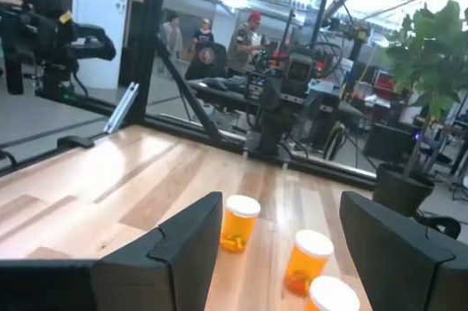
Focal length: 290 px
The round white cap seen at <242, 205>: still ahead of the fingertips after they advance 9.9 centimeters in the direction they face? Yep
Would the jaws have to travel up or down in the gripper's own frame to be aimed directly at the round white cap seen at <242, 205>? Down
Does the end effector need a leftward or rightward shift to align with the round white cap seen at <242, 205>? Left
